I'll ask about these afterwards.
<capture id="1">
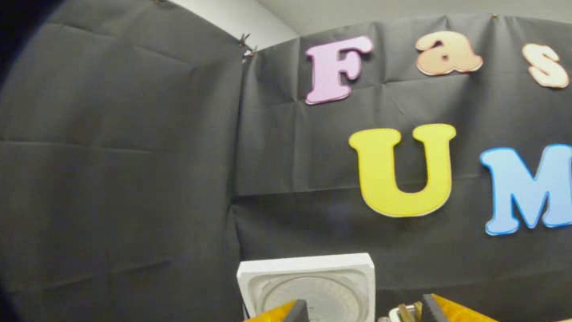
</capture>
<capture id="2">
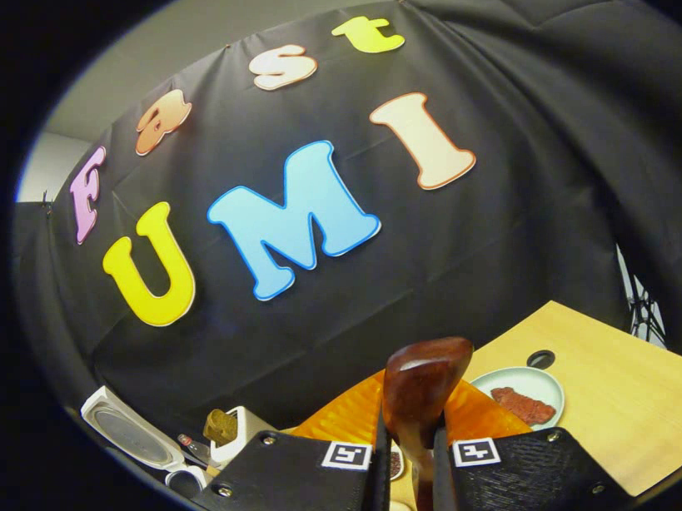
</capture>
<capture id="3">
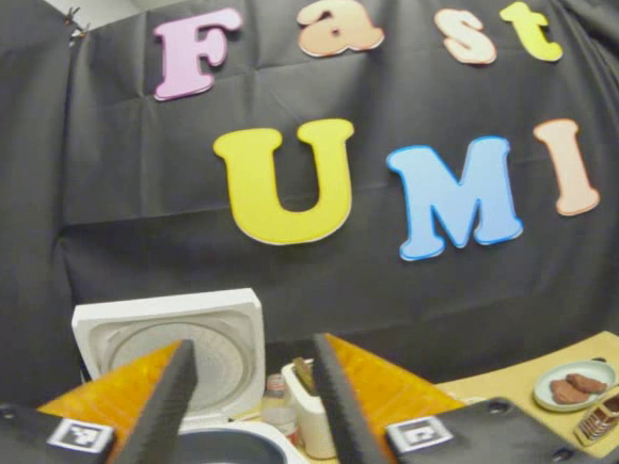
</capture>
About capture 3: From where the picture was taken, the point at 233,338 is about 18 inches away.
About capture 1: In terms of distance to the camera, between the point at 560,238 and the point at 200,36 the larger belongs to the point at 200,36.
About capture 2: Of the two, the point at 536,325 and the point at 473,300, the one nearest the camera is the point at 536,325.
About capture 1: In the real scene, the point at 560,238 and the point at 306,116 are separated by 43 inches, point to point.
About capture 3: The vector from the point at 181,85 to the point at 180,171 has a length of 12 inches.
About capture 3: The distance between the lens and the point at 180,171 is 34 inches.
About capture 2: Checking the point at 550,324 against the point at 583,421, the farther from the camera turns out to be the point at 550,324.
